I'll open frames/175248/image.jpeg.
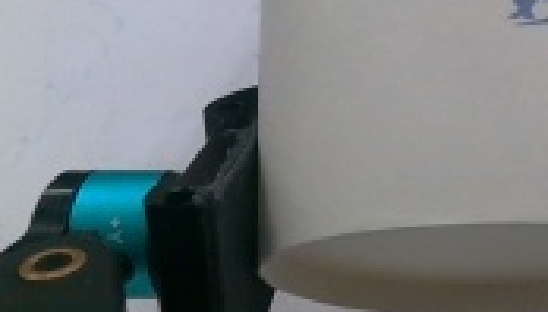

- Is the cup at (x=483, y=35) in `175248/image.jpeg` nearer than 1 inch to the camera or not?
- No
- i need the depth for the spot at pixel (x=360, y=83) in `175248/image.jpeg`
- Close to 2.8 inches.
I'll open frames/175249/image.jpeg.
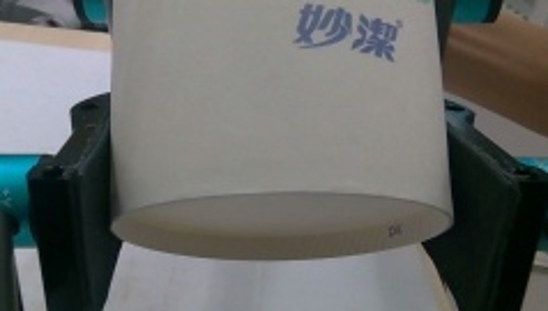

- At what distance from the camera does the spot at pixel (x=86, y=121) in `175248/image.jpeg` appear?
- Roughly 13.1 inches from the viewpoint.
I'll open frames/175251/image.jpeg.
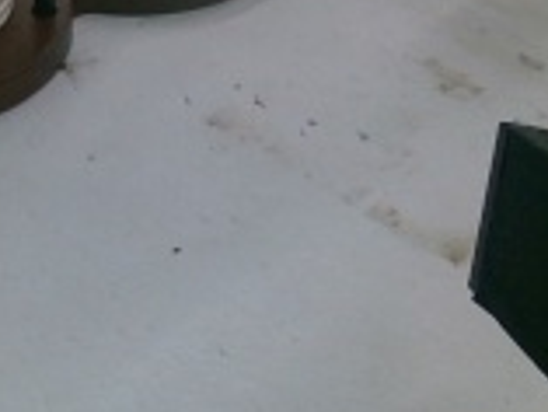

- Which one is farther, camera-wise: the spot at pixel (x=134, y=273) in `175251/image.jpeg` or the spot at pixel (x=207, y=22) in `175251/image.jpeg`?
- The spot at pixel (x=207, y=22) in `175251/image.jpeg`, by depth.
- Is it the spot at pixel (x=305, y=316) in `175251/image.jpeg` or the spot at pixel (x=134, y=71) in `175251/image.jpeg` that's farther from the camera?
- the spot at pixel (x=134, y=71) in `175251/image.jpeg`
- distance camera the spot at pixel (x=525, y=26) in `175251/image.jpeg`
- Depth: 10.9 inches.
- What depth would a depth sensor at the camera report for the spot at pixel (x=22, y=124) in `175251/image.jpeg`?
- Close to 7.8 inches.
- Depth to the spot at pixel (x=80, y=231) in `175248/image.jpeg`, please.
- Roughly 3.3 inches.
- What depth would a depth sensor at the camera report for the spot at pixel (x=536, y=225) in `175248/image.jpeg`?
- The camera is 2.5 inches from the spot at pixel (x=536, y=225) in `175248/image.jpeg`.
